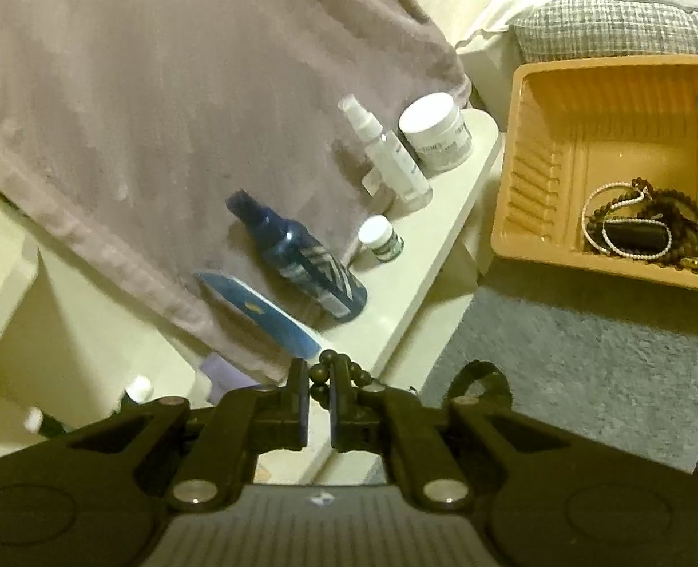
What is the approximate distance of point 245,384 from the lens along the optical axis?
30.4cm

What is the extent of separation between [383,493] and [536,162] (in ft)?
1.392

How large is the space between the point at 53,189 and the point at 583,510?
1.005ft

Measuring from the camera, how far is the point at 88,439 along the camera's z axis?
0.068m

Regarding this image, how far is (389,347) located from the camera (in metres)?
0.351

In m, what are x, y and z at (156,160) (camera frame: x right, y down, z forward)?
(-0.137, -0.088, 0.275)

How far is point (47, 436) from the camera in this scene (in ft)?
0.694

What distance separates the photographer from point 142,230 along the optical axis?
27.8cm

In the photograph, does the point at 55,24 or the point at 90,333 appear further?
the point at 90,333

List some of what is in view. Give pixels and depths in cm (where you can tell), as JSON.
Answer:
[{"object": "tray", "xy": [550, 154], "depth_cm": 41.6}, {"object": "dark beaded necklace", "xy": [327, 369]}]

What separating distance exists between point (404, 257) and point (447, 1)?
413 mm

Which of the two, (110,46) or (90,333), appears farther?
(90,333)

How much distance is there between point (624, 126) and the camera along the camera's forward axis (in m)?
0.357

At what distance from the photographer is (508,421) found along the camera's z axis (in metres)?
0.083

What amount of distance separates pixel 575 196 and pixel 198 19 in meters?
0.393

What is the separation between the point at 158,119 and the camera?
0.881 feet

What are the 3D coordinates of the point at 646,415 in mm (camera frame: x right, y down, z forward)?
(240, 107, 269)

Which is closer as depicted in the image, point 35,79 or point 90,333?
point 35,79
